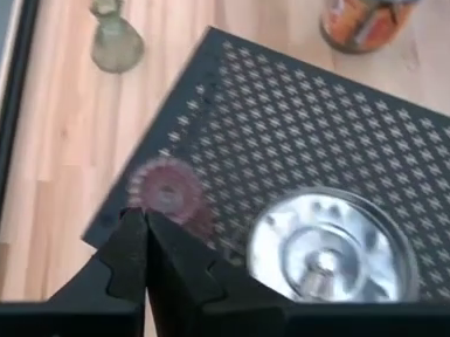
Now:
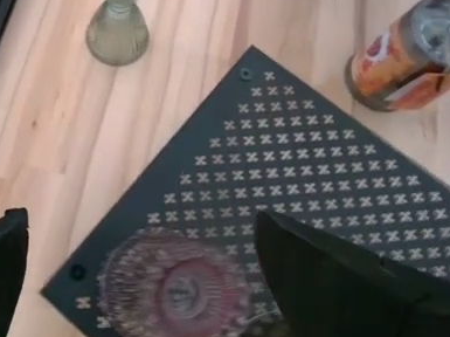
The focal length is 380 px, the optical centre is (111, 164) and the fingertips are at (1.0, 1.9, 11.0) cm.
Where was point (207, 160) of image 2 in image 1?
[188, 119]
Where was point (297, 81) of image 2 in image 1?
[255, 45]
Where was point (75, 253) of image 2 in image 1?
[102, 206]
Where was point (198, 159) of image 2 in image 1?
[180, 119]
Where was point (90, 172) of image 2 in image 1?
[116, 162]
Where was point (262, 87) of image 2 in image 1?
[224, 56]
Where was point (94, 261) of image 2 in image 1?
[116, 209]
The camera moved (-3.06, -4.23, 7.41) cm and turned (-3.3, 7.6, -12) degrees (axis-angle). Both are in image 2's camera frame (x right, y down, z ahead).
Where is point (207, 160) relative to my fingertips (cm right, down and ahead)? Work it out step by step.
Same point in image 1: (188, 119)
Lens distortion: small
With the camera's turn undone = (188, 119) rotated by (3.3, -7.6, 12) degrees = (147, 109)
Shift in x = 147 - 207 = -60 px
Pixels from centre = 147 - 111 = 36 px
Depth = (focal length * move right - pixels from centre * move ahead) / shift = (380 * (-3.06) - 36 * 7.41) / (-60) = (-1162.8 - 266.76) / (-60) = -1429.56 / (-60) = 23.8 cm
Right of the camera = (x - centre x) * depth / focal length = (207 - 111) * 23.8 / 380 = 6.0 cm
Down from the camera = (y - centre y) * depth / focal length = (160 - 164) * 23.8 / 380 = -0.3 cm
Offset = (right, down, depth) - fingertips = (6.0, -0.3, 23.8) - (1.0, 1.9, 11.0) = (5.0, -2.2, 12.8) cm
Between the fingers? no
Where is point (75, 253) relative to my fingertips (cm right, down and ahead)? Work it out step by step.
Same point in image 1: (102, 206)
Lens distortion: small
With the camera's turn undone = (102, 206) rotated by (3.3, -7.6, 12) degrees = (45, 176)
Shift in y = 176 - 253 = -77 px
Pixels from centre = 176 - 164 = 12 px
Depth = (focal length * move down - pixels from centre * move ahead) / shift = (380 * (-4.23) - 12 * 7.41) / (-77) = (-1607.4 - 88.92) / (-77) = -1696.32 / (-77) = 22.0 cm
Right of the camera = (x - centre x) * depth / focal length = (75 - 111) * 22.0 / 380 = -2.1 cm
Down from the camera = (y - centre y) * depth / focal length = (253 - 164) * 22.0 / 380 = 5.2 cm
Offset = (right, down, depth) - fingertips = (-2.1, 5.2, 22.0) - (1.0, 1.9, 11.0) = (-3.1, 3.3, 11.0) cm
Between the fingers? no
